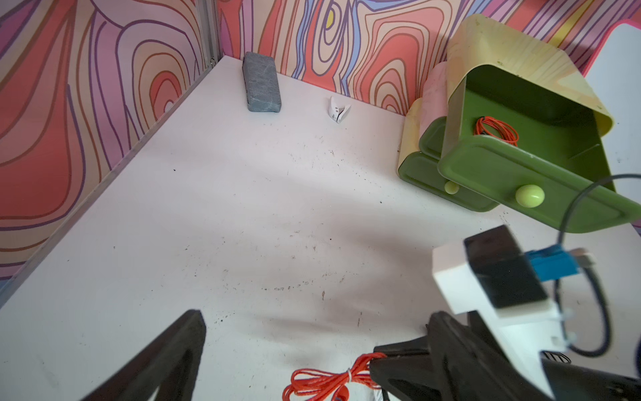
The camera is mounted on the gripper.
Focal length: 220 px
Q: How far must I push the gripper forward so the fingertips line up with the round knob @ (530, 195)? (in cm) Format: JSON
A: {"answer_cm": 15.3}
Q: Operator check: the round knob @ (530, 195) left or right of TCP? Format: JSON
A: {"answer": "right"}
